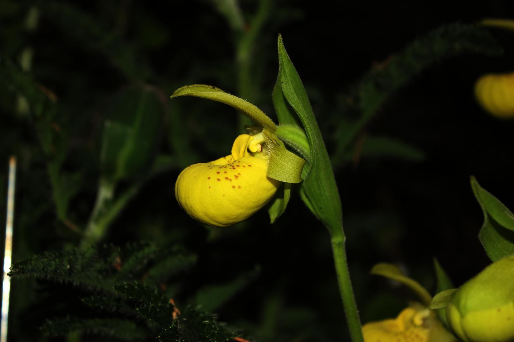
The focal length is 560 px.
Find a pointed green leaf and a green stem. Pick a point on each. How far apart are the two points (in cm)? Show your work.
Pointed green leaf: at (319, 155), depth ~ 14.9 cm
Green stem: at (98, 212), depth ~ 22.1 cm
Difference across the image ~ 8.2 cm
Depth difference = 22.1 - 14.9 = 7.2 cm
Straight-line distance = sqrt(difference across the image**2 + depth difference**2) = sqrt(8.2**2 + 7.2**2) = 10.9 cm
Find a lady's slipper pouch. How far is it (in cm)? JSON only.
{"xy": [237, 168], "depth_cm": 15.5}
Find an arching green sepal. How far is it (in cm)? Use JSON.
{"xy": [227, 100], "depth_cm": 14.9}
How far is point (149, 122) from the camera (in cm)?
21.7
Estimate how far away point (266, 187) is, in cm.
15.5
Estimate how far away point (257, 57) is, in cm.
26.9
